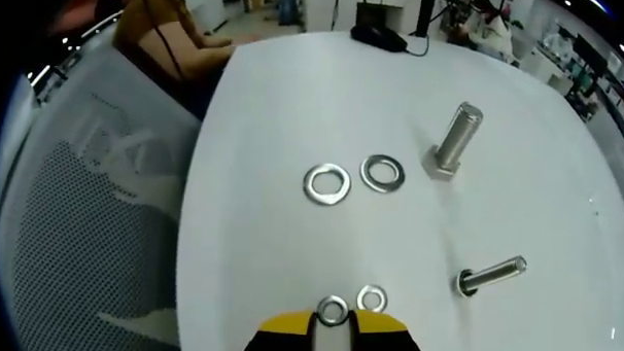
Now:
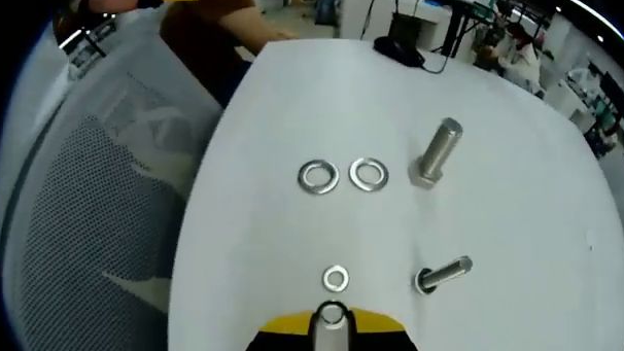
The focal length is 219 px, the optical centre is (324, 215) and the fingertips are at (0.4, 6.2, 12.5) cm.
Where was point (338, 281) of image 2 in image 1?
[375, 302]
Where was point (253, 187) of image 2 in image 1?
[253, 204]
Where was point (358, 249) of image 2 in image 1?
[387, 257]
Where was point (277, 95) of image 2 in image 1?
[259, 96]
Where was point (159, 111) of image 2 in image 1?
[133, 136]
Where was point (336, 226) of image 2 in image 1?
[359, 238]
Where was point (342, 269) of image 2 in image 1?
[377, 289]
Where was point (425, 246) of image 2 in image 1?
[459, 244]
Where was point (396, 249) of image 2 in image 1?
[430, 253]
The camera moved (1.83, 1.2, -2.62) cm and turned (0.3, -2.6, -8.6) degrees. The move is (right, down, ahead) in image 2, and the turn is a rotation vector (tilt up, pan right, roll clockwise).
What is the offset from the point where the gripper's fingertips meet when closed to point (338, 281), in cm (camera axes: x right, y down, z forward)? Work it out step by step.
In image 1: (375, 302)
Lens distortion: small
Corrected for the turn = (375, 302) rotated by (-0.3, 2.6, 8.6) degrees = (372, 312)
Shift in x = 372 − 338 = 34 px
Pixels from centre = 372 − 324 = 48 px
Depth = (focal length × move right − pixels from centre × move ahead) ÷ shift = (219 × 1.83 − 48 × (-2.62)) ÷ 34 = (400.77 − (-125.76)) ÷ 34 = 526.53 ÷ 34 = 15.5 cm
Right of the camera ≈ 1.0 cm
Down from the camera ≈ 4.9 cm
Offset = (right, down, depth) − fingertips = (1.0, 4.9, 15.5) − (0.4, 6.2, 12.5) = (0.6, -1.3, 3.0) cm
Would the fingertips close on that exact spot? no
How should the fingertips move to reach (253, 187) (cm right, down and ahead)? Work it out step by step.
In image 1: (253, 204)
Lens distortion: small
Corrected for the turn = (253, 204) rotated by (-0.3, 2.6, 8.6) degrees = (266, 196)
Shift in x = 266 − 253 = 13 px
Pixels from centre = 266 − 324 = -58 px
Depth = (focal length × move right − pixels from centre × move ahead) ÷ shift = (219 × 1.83 − (-58) × (-2.62)) ÷ 13 = (400.77 − 151.96) ÷ 13 = 248.81 ÷ 13 = 19.1 cm
Right of the camera ≈ -6.4 cm
Down from the camera ≈ -2.5 cm
Offset = (right, down, depth) − fingertips = (-6.4, -2.5, 19.1) − (0.4, 6.2, 12.5) = (-6.8, -8.7, 6.6) cm
Would the fingertips close on that exact spot? no
